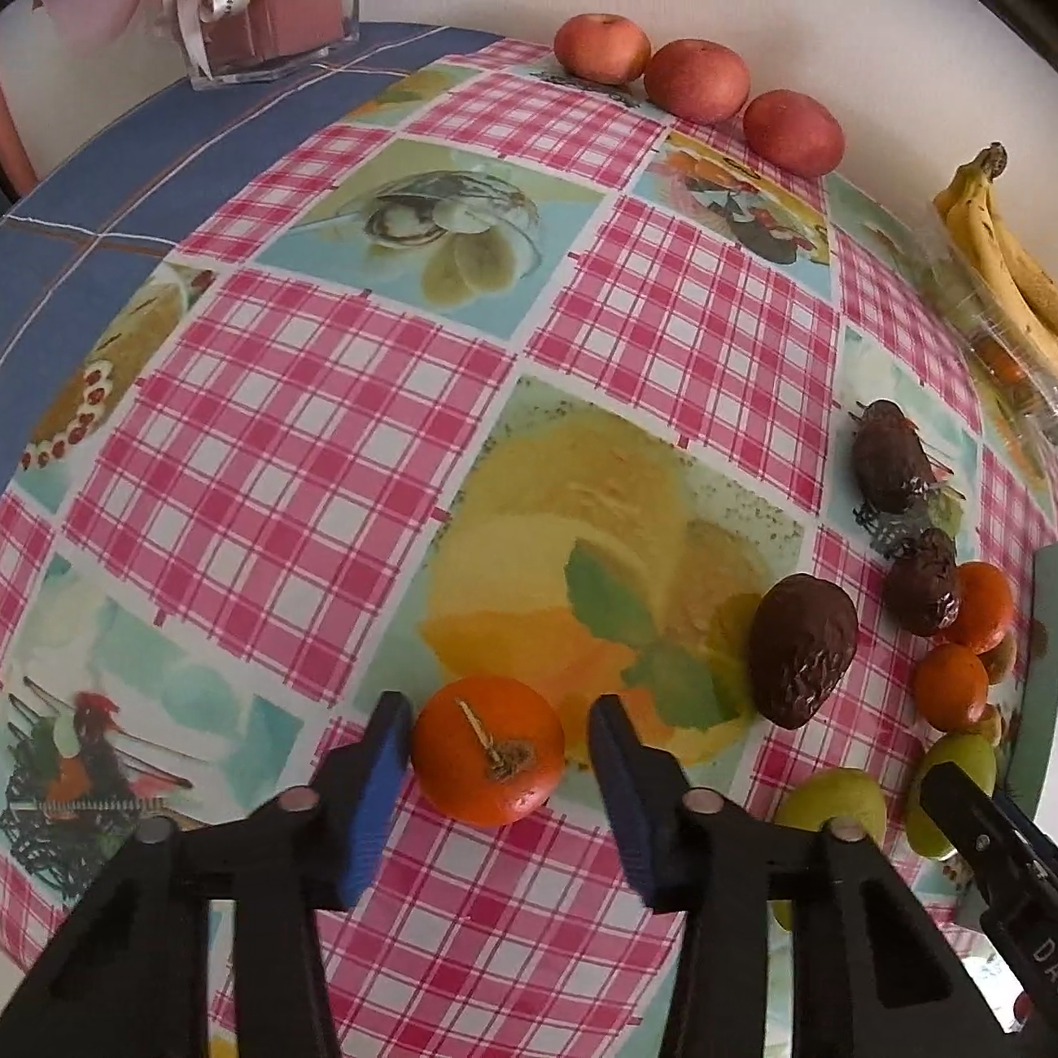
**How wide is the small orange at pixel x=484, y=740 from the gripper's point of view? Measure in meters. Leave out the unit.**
0.034

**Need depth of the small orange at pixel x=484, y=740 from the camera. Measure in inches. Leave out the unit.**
3.9

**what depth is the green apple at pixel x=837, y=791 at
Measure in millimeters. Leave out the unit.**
106

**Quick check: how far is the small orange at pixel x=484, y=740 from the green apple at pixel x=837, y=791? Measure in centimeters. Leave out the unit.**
10.2

